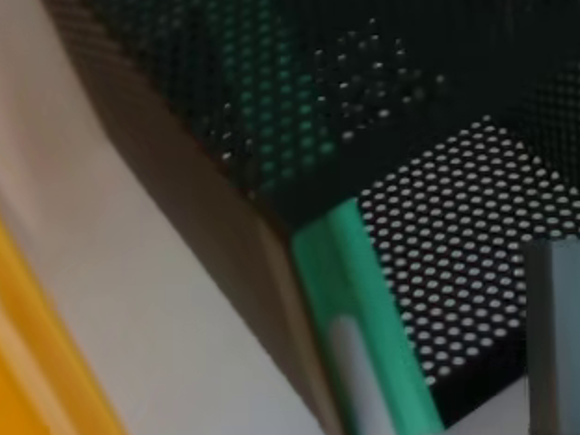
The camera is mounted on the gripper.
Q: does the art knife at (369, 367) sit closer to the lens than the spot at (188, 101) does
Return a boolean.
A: false
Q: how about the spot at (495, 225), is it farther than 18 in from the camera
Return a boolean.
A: false
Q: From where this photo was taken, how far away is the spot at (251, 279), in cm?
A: About 18.2 cm.
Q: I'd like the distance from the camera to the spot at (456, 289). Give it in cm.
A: The spot at (456, 289) sits about 21.7 cm away.
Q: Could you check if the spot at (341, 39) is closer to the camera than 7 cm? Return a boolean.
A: false
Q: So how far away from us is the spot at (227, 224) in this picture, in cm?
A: It's 17.6 cm away.
